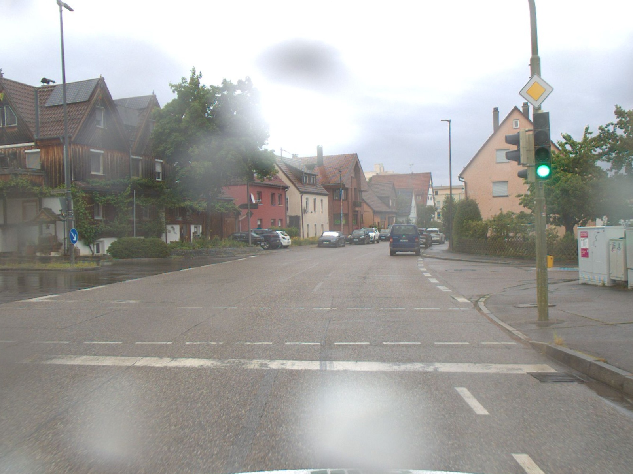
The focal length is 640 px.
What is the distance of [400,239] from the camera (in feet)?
131

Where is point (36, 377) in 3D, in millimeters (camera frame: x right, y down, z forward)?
(-2979, 1421, 6864)

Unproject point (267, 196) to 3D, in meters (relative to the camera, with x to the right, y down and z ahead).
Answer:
(-4.55, -3.61, 59.17)

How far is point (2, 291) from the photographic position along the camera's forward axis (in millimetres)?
34160

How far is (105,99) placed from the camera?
37817 millimetres

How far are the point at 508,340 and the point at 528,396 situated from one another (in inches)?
128

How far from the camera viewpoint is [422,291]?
1709cm

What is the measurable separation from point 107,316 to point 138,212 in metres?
29.8

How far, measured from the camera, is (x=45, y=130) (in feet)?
118

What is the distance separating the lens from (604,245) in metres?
16.9

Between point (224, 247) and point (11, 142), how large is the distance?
13.2 metres

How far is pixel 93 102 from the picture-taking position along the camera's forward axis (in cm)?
3698

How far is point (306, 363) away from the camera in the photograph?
7.64 meters

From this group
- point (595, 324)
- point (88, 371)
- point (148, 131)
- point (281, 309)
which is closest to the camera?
point (88, 371)

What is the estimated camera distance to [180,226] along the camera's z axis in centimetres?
4517

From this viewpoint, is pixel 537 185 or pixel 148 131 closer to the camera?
pixel 537 185

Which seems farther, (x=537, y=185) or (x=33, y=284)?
(x=537, y=185)

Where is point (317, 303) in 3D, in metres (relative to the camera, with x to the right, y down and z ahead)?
(0.02, 1.40, 14.11)

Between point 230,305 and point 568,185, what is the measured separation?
80.2 ft

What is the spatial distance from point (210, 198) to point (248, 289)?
2399cm

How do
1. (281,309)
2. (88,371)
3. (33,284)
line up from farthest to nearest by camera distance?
(33,284) > (281,309) > (88,371)

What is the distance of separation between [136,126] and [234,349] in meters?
34.6

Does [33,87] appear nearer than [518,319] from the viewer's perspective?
No
